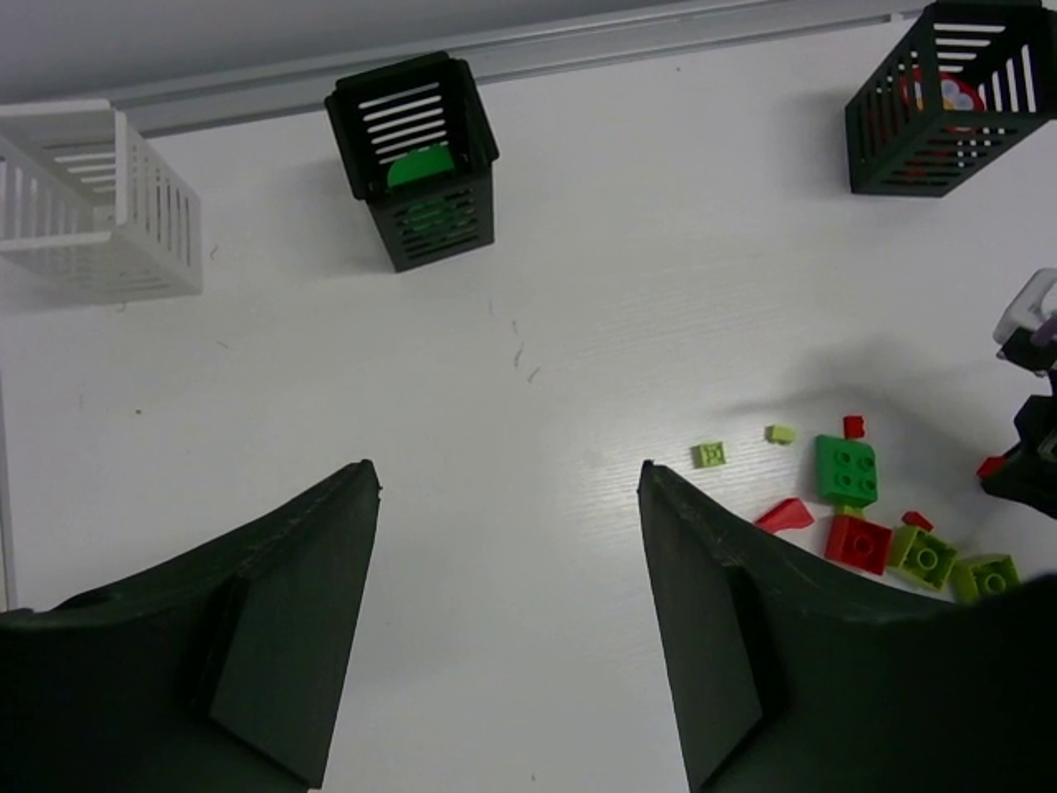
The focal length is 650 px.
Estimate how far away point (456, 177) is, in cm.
36.9
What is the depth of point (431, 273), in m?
0.47
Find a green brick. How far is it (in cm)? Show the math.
Position in the image: (846, 461)
Endpoints: (846, 440), (848, 505)
Size in the image = √((848 - 846)² + (505 - 440)²) = 65 px
Real size ≈ 4.3 cm
Depth = focal length · real size / size in the image = 650 · 4.3 / 65 = 43.0 cm
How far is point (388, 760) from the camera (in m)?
0.41
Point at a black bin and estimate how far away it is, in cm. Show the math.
Position in the image: (413, 132)
Endpoints: (392, 67), (451, 254)
Size in the image = √((451 - 392)² + (254 - 67)²) = 196 px
Real size ≈ 12.3 cm
Depth = focal length · real size / size in the image = 650 · 12.3 / 196 = 40.8 cm
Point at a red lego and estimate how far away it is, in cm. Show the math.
Position in the image: (861, 544)
Endpoints: (830, 534), (888, 553)
Size in the image = √((888 - 830)² + (553 - 534)²) = 61 px
Real size ≈ 3.9 cm
Depth = focal length · real size / size in the image = 650 · 3.9 / 61 = 41.6 cm
